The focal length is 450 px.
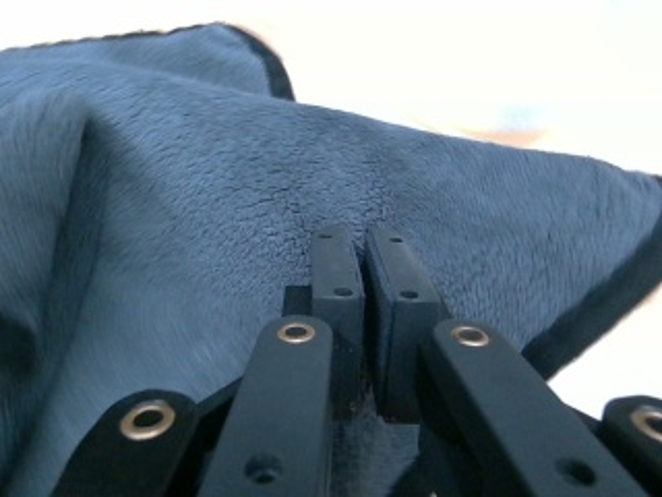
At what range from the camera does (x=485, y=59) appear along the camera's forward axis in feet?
0.65

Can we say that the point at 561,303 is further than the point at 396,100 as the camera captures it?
No

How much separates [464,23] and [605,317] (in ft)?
0.49

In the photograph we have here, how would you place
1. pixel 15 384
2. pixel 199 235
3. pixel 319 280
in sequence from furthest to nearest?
pixel 199 235
pixel 15 384
pixel 319 280

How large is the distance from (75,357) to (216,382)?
0.04 meters

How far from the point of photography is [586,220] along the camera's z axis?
140 millimetres

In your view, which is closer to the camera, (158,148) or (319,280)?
(319,280)

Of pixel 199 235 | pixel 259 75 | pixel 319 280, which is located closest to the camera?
pixel 319 280

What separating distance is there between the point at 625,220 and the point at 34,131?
177 mm

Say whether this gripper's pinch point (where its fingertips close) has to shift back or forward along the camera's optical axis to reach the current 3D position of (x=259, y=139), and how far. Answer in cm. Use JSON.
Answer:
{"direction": "forward", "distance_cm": 3.7}

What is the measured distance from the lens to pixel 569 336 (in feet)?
0.41

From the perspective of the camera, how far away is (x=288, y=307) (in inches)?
3.46

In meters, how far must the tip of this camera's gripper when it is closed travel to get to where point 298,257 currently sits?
0.02

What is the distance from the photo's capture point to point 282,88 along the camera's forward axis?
0.605ft

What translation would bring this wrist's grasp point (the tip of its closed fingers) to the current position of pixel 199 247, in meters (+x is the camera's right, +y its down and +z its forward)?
(-0.045, -0.007, 0.020)

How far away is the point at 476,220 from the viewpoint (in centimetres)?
14.2

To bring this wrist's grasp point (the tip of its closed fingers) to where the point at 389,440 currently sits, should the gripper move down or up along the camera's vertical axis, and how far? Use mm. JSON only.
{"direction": "down", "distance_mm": 35}

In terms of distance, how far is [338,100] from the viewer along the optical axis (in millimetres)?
187

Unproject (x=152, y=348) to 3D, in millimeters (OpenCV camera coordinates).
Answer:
(-47, 26, 117)

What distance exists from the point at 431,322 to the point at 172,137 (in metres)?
0.11

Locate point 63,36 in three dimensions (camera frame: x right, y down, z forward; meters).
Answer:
(-0.123, -0.098, 0.202)

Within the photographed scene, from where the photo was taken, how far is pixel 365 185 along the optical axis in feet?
0.47

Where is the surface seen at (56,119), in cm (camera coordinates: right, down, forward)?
(-8.0, -3.8, 12.8)

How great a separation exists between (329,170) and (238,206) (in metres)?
0.03

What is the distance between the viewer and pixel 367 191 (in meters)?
0.14

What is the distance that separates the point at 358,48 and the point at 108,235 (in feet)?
0.44

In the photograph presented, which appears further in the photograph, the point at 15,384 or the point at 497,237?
the point at 497,237
